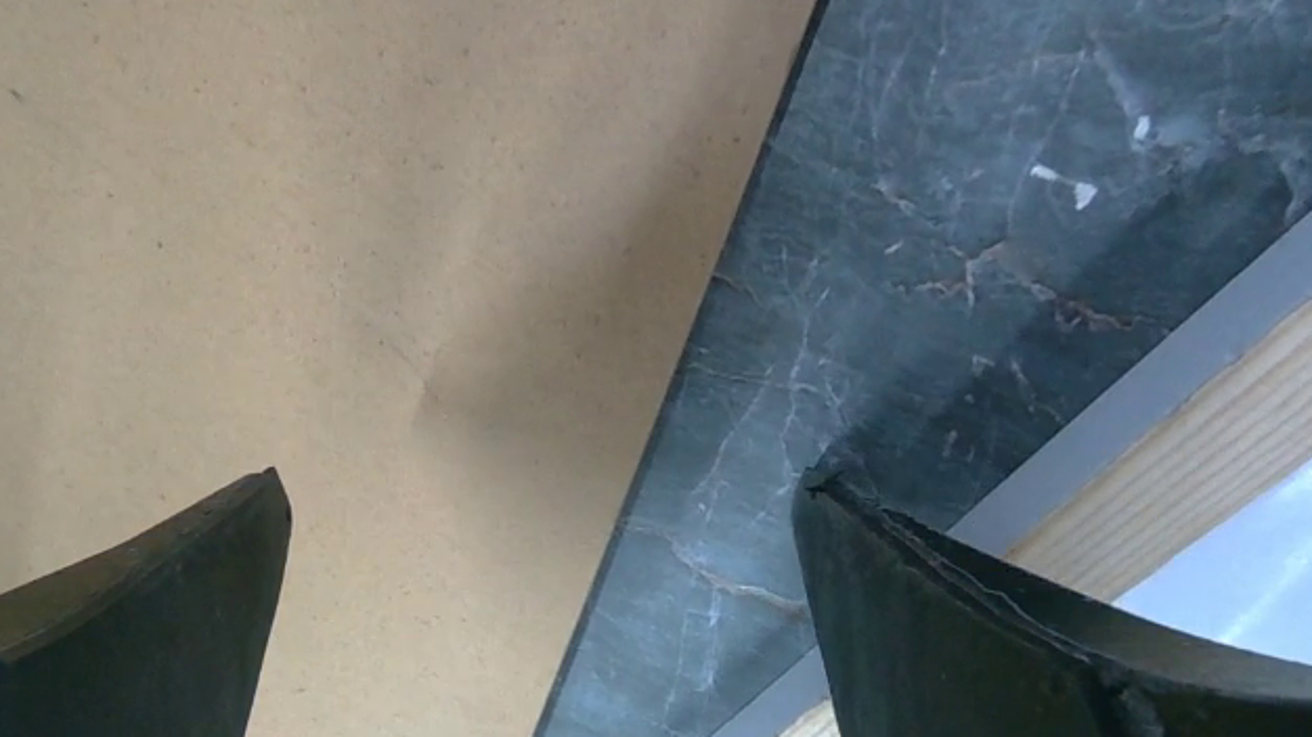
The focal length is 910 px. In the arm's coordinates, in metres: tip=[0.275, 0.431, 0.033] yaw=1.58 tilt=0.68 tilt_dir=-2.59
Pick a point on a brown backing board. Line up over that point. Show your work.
Brown backing board: at (204, 183)
Where the gripper would land: (585, 446)
Error right in the picture ≈ -0.082 m
Error up in the picture ≈ 0.045 m
Picture right, in the arm's axes = (cos(yaw), sin(yaw)) = (cos(1.58), sin(1.58)) = (-0.009, 1.000)
Picture up, in the arm's axes = (-sin(yaw), cos(yaw)) = (-1.000, -0.009)
Move = error right * picture right + error up * picture up = -0.082 * (-0.009, 1.000) + 0.045 * (-1.000, -0.009) = (-0.044, -0.082) m
New position = tip + move = (0.275, 0.431) + (-0.044, -0.082) = (0.231, 0.349) m
Length of the move = sqrt((-0.044)^2 + (-0.082)^2) = 0.093 m
Lined up to begin with (within 0.02 m)? 0.093 >= 0.02, so no
